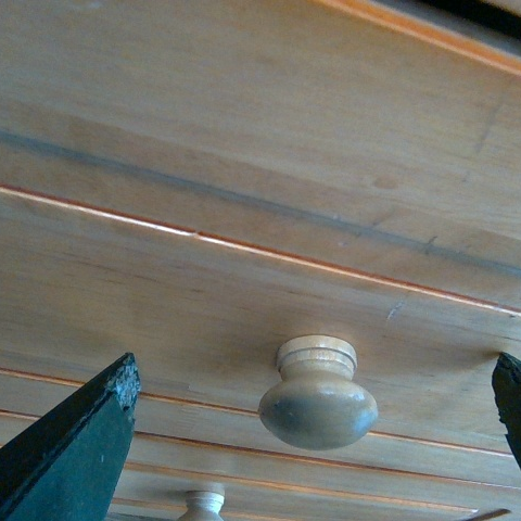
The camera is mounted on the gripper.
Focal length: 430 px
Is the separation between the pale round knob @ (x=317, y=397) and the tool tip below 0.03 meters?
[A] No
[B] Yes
B
